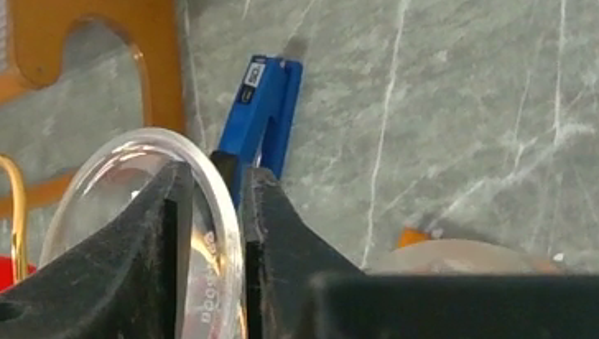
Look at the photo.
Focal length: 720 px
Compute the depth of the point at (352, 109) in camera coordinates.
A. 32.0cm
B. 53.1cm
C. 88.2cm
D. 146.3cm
B
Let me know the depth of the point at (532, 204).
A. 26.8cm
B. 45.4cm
B
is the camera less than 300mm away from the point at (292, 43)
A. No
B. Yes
A
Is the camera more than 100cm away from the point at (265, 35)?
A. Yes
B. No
B
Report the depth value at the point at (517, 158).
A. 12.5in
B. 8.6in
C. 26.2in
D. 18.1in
D
